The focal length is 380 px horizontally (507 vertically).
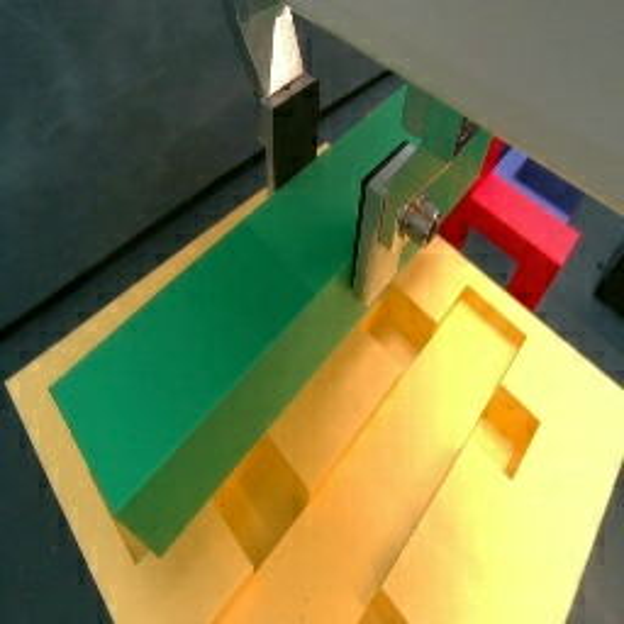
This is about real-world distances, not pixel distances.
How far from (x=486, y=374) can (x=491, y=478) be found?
52 mm

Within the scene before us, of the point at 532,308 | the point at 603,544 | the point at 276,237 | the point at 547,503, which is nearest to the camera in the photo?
the point at 276,237

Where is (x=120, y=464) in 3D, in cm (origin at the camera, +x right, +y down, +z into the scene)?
(-4.6, 2.8, 9.4)

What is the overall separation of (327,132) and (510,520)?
0.31 meters

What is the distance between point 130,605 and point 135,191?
0.23 meters

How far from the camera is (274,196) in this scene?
0.14m

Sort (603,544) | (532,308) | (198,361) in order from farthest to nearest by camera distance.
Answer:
(532,308) → (603,544) → (198,361)

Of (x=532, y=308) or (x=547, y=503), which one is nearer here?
(x=547, y=503)

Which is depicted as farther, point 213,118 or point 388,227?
point 213,118

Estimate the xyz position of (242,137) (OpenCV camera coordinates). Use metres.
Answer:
(-0.057, -0.121, 0.347)

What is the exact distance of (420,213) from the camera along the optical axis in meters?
0.10

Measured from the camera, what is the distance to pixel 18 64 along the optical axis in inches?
9.89

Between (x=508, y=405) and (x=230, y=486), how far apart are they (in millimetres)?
148

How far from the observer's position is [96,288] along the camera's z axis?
280 mm

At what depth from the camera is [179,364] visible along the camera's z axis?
4.20 inches

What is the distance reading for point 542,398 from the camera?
196mm

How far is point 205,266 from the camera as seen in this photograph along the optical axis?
123 millimetres

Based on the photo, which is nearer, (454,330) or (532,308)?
(454,330)

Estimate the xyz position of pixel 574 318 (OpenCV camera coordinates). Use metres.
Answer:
(0.209, 0.002, 0.294)

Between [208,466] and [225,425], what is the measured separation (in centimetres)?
1.2

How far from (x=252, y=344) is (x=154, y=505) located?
0.134ft

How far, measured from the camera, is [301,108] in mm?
134

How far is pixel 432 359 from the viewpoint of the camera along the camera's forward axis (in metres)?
0.21
